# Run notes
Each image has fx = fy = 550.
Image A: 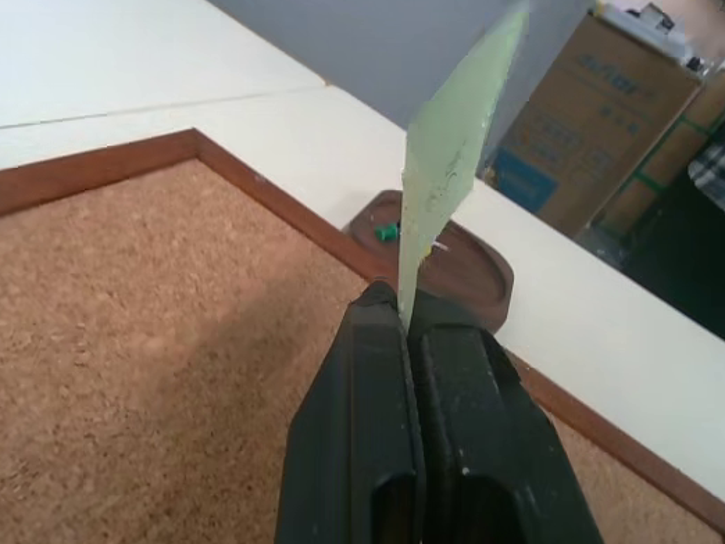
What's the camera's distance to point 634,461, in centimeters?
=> 21.6cm
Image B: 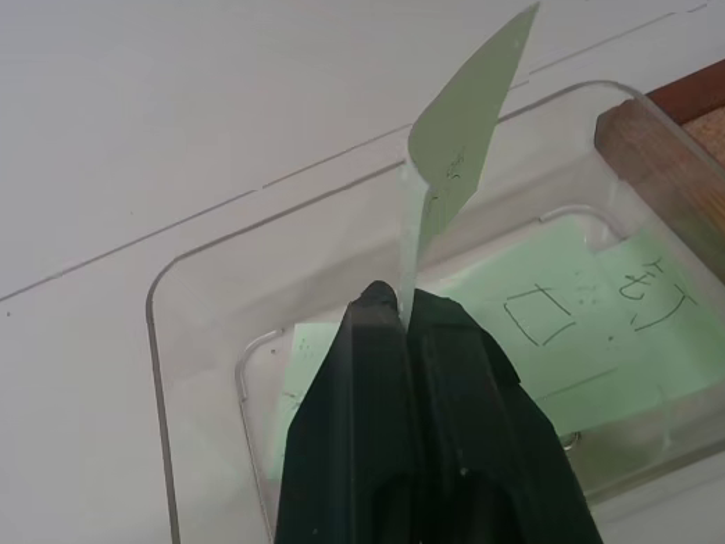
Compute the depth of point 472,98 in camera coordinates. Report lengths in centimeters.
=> 10.0cm
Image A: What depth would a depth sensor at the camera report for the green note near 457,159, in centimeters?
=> 8.8cm
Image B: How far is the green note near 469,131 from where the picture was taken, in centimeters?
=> 10.1cm
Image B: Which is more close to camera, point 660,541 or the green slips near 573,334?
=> point 660,541
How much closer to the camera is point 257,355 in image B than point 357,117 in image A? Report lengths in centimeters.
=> 24.1cm
